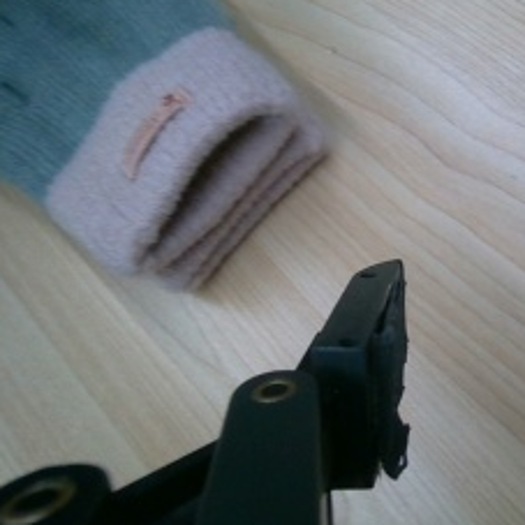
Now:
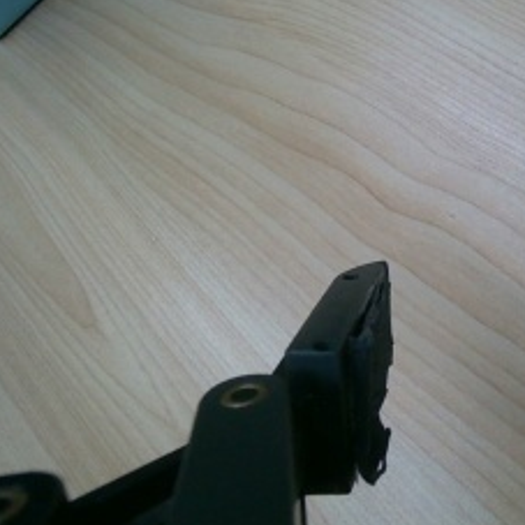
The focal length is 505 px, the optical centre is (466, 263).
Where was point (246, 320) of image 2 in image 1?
[297, 270]
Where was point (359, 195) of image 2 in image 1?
[416, 150]
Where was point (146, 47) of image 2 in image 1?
out of view
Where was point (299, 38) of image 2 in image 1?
out of view
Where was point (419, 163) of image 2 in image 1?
[479, 121]
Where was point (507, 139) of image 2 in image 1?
out of view
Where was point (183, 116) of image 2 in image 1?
hidden
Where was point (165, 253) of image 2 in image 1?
hidden
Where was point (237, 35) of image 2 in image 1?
out of view
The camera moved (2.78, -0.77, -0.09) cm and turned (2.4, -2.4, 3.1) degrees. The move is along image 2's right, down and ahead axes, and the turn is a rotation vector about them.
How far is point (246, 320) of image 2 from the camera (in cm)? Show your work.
In image 1: (297, 270)
Lens distortion: small
Without the rotation = (297, 270) rotated by (-2.4, 2.4, -3.1) degrees = (321, 299)
Shift in x = 321 - 246 = 75 px
Pixels from centre = 321 - 466 = -145 px
Depth = (focal length · move right - pixels from centre · move ahead) / shift = (505 · 2.78 - (-145) · (-0.09)) / 75 = (1403.9 - 13.05) / 75 = 1390.85 / 75 = 18.5 cm
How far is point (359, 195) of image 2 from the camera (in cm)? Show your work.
In image 1: (416, 150)
Lens distortion: small
Without the rotation = (416, 150) rotated by (-2.4, 2.4, -3.1) degrees = (432, 175)
Shift in x = 432 - 359 = 73 px
Pixels from centre = 432 - 466 = -34 px
Depth = (focal length · move right - pixels from centre · move ahead) / shift = (505 · 2.78 - (-34) · (-0.09)) / 73 = (1403.9 - 3.06) / 73 = 1400.84 / 73 = 19.2 cm
